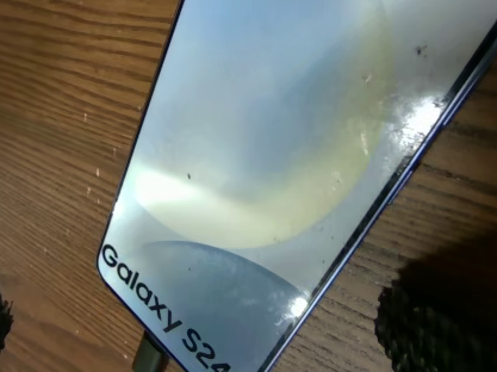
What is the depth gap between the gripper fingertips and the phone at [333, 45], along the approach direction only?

About 1.9 centimeters

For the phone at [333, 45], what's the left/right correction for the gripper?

Right 3.0 centimeters

